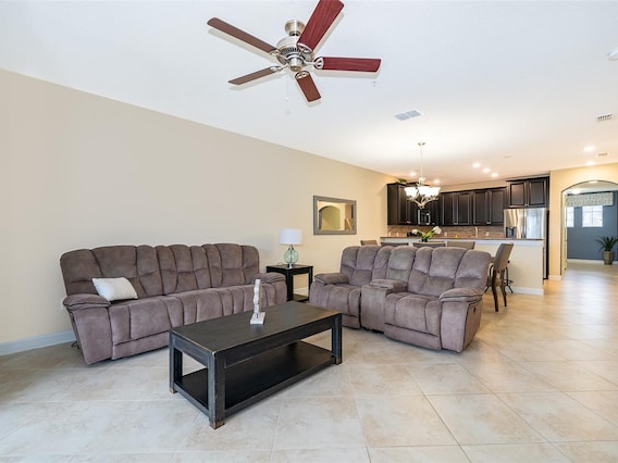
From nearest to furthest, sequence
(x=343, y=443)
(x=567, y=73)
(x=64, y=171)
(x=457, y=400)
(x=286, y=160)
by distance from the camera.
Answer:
(x=343, y=443)
(x=457, y=400)
(x=567, y=73)
(x=64, y=171)
(x=286, y=160)

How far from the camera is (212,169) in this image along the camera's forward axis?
4.71 m

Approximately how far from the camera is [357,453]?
5.42 feet

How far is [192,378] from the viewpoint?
2391 millimetres

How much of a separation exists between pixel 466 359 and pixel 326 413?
1.58m

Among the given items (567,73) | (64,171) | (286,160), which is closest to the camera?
(567,73)

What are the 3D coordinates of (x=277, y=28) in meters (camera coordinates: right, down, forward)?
(-0.23, -1.55, 2.37)

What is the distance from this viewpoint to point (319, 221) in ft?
20.8

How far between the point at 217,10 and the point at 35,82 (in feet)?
7.99

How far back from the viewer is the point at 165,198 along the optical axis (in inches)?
167

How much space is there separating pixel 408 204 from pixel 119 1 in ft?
24.7

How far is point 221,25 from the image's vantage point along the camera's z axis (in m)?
1.83

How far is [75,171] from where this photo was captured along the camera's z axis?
11.6ft

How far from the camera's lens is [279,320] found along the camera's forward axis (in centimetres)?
261

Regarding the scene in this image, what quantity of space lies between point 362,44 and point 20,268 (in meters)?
3.90

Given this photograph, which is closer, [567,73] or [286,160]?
[567,73]

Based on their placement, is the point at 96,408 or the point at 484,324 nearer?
the point at 96,408

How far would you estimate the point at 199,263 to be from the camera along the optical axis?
409 cm

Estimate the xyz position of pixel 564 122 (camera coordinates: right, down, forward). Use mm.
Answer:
(3525, -1509, 4086)

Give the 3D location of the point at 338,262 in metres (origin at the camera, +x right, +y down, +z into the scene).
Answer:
(0.67, 0.68, 6.76)

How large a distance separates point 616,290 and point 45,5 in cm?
933

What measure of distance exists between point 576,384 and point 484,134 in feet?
11.9

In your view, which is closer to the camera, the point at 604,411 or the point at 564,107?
the point at 604,411
